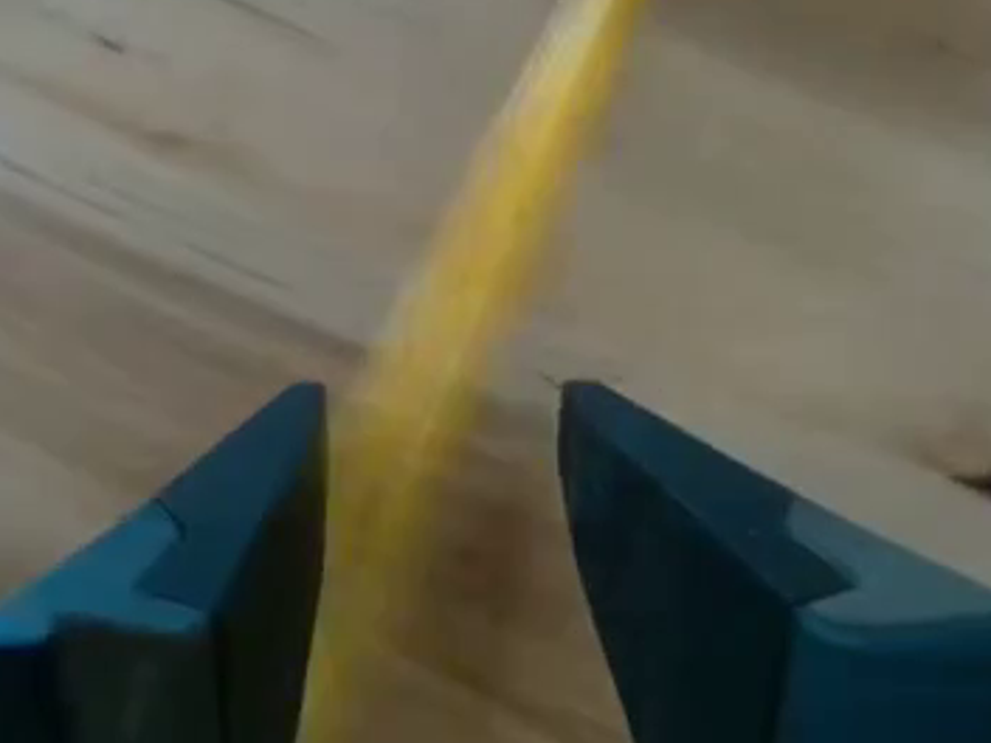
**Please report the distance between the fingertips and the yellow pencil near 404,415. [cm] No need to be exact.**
1 centimetre

